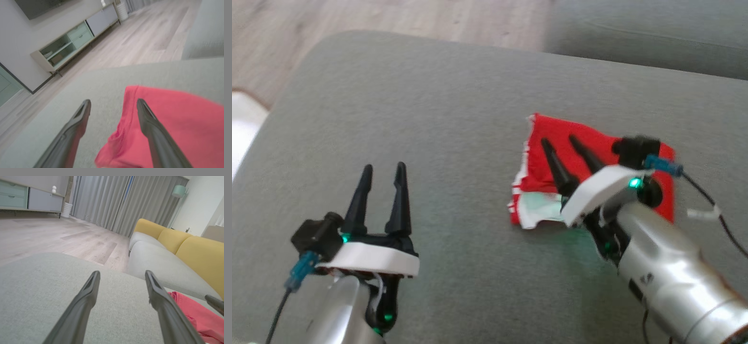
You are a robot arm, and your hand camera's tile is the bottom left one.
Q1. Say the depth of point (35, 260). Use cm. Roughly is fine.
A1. 35 centimetres.

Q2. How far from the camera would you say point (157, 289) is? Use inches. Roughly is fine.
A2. 3 inches.

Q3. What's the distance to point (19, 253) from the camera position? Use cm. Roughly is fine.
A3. 100 centimetres.

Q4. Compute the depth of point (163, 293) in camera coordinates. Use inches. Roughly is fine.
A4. 3 inches.

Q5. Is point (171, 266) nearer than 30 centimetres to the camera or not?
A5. No.

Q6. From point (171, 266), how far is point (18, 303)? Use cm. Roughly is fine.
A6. 82 centimetres.

